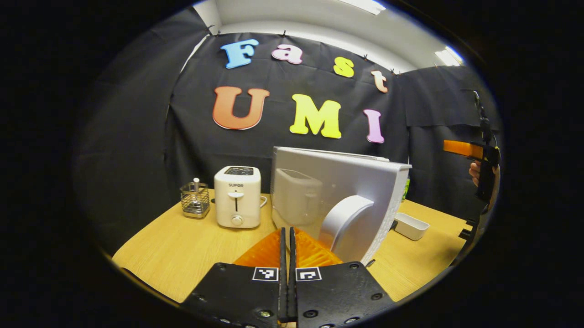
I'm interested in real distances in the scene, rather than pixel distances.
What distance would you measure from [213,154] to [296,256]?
78.7 cm

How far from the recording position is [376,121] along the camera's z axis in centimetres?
95.4

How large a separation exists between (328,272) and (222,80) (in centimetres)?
102.5

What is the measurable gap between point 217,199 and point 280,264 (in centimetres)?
33.3

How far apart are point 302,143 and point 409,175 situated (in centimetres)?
103.3

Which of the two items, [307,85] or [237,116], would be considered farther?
[307,85]

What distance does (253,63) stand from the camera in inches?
28.44

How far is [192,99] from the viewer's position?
0.641m

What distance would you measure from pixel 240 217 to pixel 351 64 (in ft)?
4.728

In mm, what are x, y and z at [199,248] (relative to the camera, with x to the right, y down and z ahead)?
(-209, 215, 237)

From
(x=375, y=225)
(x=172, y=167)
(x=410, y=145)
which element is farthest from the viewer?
(x=410, y=145)

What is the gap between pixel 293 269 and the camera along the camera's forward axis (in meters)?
0.070

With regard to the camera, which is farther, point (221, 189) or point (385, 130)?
point (385, 130)

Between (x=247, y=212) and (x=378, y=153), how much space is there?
1.046m

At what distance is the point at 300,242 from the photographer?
113 millimetres

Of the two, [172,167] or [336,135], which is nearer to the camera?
[172,167]

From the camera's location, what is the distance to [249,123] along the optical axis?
77.2 centimetres

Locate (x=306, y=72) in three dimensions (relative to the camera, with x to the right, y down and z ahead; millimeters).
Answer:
(114, -758, 826)

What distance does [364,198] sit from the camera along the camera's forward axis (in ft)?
0.418

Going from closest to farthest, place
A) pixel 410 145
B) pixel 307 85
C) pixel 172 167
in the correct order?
pixel 172 167
pixel 307 85
pixel 410 145

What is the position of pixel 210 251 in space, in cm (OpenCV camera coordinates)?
(-18.0, 21.7, 24.2)

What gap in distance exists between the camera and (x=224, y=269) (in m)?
0.060

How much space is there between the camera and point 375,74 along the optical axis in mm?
925
